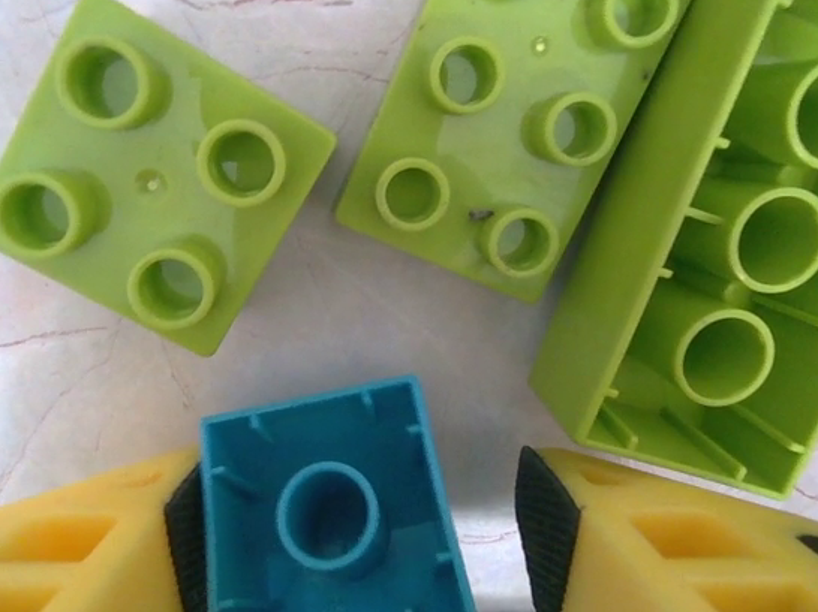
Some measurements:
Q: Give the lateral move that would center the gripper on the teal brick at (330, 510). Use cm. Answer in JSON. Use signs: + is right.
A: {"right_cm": -0.6}
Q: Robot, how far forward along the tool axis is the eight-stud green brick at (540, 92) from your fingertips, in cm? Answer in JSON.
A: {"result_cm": 1.0}
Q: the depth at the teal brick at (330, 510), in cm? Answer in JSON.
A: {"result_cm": 8.8}
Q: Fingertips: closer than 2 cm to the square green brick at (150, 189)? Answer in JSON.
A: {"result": false}
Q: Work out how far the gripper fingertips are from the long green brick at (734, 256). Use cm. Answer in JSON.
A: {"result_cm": 6.1}
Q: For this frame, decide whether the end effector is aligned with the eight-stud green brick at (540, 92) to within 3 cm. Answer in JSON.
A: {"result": false}
